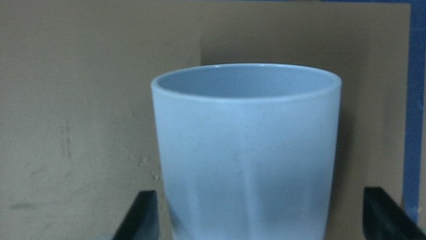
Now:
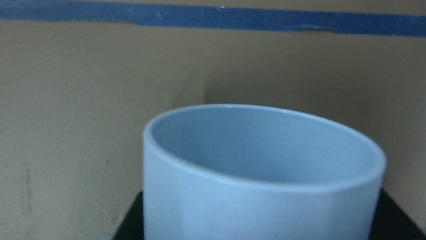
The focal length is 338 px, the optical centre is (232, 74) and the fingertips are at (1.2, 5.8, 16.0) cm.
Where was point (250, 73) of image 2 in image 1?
[251, 37]
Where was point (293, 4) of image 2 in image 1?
out of view
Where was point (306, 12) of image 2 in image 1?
out of view
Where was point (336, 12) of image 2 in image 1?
out of view
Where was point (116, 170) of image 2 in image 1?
[140, 120]
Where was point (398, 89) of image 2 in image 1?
[377, 48]
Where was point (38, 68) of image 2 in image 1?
[73, 37]
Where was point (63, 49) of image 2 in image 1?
[94, 20]
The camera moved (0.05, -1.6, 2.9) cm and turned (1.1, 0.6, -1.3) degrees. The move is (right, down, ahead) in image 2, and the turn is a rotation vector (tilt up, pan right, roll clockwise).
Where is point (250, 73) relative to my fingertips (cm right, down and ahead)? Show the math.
In image 1: (251, 37)
Lens distortion: small
Corrected for the turn = (251, 37) rotated by (-1.1, -0.6, 1.3) degrees = (248, 44)
Shift in y = 44 - 73 = -29 px
Pixels from centre = 44 - 74 = -30 px
Depth = (focal length * move down - pixels from centre * move ahead) / shift = (338 * (-1.6) - (-30) * 2.9) / (-29) = (-540.8 - (-87)) / (-29) = -453.8 / (-29) = 15.6 cm
Right of the camera = (x - centre x) * depth / focal length = (250 - 232) * 15.6 / 338 = 0.8 cm
Down from the camera = (y - centre y) * depth / focal length = (73 - 74) * 15.6 / 338 = 0.0 cm
From the fingertips = (right, down, depth) - fingertips = (0.8, 0.0, 15.6) - (1.2, 5.8, 16.0) = (-0.4, -5.8, -0.4) cm
Would closing now pinch that exact spot? no
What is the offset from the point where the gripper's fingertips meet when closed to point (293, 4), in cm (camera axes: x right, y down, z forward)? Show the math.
In image 1: out of view, so can't triangulate
Depth ≈ 15.7 cm
Right of the camera = (x - centre x) * depth / focal length = (293 - 232) * 15.7 / 338 = 2.8 cm
Down from the camera = (y - centre y) * depth / focal length = (4 - 74) * 15.7 / 338 = -3.3 cm
From the fingertips = (right, down, depth) - fingertips = (2.8, -3.3, 15.7) - (1.2, 5.8, 16.0) = (1.6, -9.1, -0.3) cm
Would closing now pinch that exact spot? no
